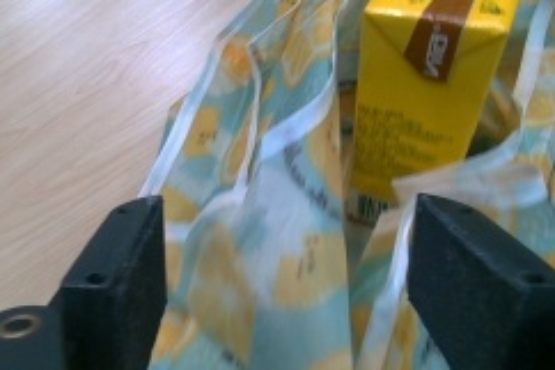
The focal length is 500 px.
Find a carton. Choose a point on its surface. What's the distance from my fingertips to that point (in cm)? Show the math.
Where the fingertips would meet: pixel (278, 237), depth ≈ 11.4 cm
Carton: pixel (441, 10), depth ≈ 14.1 cm
Forward = object depth − fingertip depth = 14.1 − 11.4 = 2.7 cm
Right of the fingertips ≈ 4.9 cm
Down from the fingertips ≈ -6.3 cm
Straight-line distance = √(forward² + right² + down²) = √(2.7² + 4.9² + (-6.3)²) = 8.4 cm
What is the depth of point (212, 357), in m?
0.170
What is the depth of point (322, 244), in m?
0.152
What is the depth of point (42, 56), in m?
0.340
